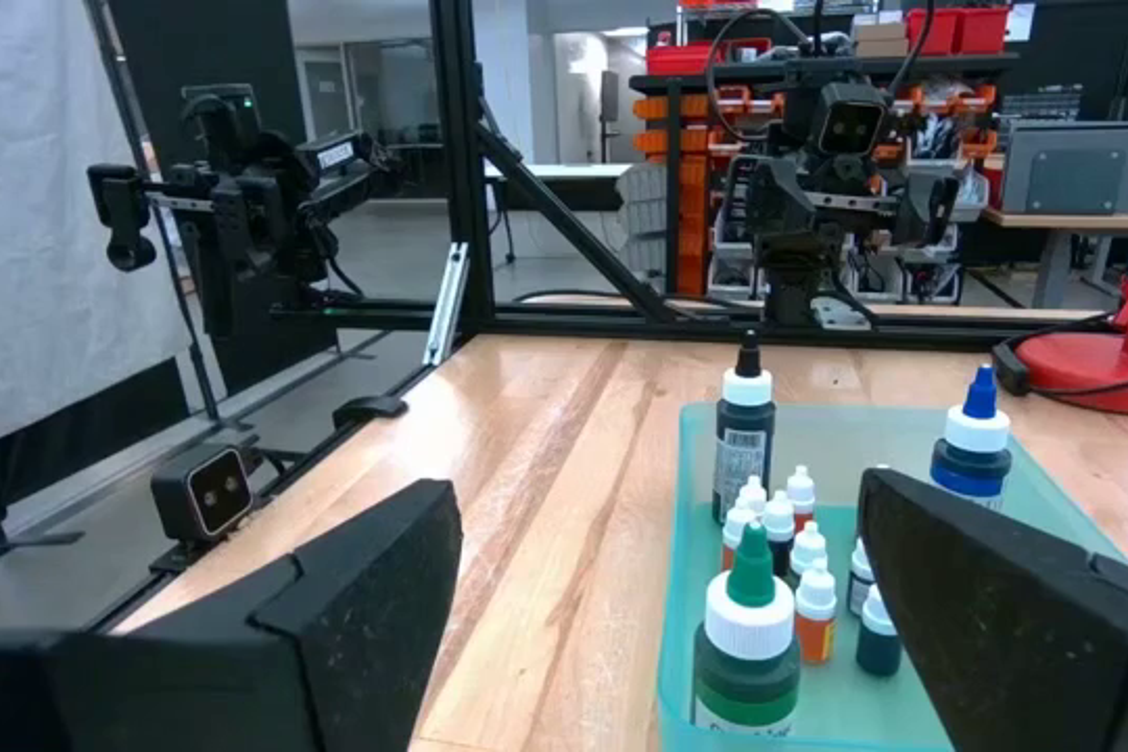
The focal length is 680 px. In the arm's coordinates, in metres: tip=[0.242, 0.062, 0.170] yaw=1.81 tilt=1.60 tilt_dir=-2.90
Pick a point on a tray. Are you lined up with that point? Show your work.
Tray: pixel (861, 711)
Where the gripper would land if lowered straight down: below the image
Gap right in the image: about 0.095 m
Gap up in the image: about 0.124 m
Image right, in the arm's axes = (cos(yaw), sin(yaw)) = (cos(1.81), sin(1.81)) = (-0.237, 0.972)
Image up, in the arm's axes = (-sin(yaw), cos(yaw)) = (-0.972, -0.237)
Move = gap right * image right + gap up * image up = 0.095 * (-0.237, 0.972) + 0.124 * (-0.972, -0.237) = (-0.143, 0.063) m
New position = tip + move = (0.242, 0.062) + (-0.143, 0.063) = (0.099, 0.125) m
Length of the move = sqrt((-0.143)^2 + 0.063^2) = 0.156 m
Lined up (within 0.02 m)? 0.156 >= 0.02, so no
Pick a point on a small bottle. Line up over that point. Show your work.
Small bottle: pixel (815, 596)
Where the gripper would land if lowered straight down: below the image
Gap right in the image: about 0.081 m
Gap up in the image: about 0.151 m
Image right, in the arm's axes = (cos(yaw), sin(yaw)) = (cos(1.81), sin(1.81)) = (-0.237, 0.972)
Image up, in the arm's axes = (-sin(yaw), cos(yaw)) = (-0.972, -0.237)
Move = gap right * image right + gap up * image up = 0.081 * (-0.237, 0.972) + 0.151 * (-0.972, -0.237) = (-0.166, 0.043) m
New position = tip + move = (0.242, 0.062) + (-0.166, 0.043) = (0.076, 0.105) m
Length of the move = sqrt((-0.166)^2 + 0.043^2) = 0.171 m
Lined up before the move (within 0.02 m)? 0.171 >= 0.02, so no
